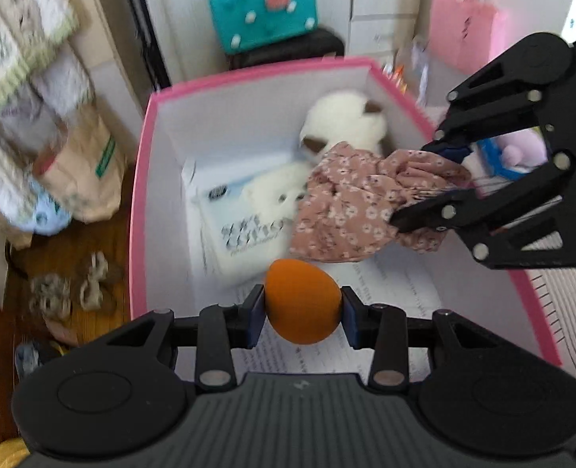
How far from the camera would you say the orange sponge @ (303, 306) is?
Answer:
5.4 inches
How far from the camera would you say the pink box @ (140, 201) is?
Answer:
6.4 inches
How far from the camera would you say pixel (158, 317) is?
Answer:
3.8 inches
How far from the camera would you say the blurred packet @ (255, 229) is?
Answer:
9.6 inches
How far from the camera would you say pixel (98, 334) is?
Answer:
33.8 inches
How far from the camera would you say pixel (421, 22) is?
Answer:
36.1 inches
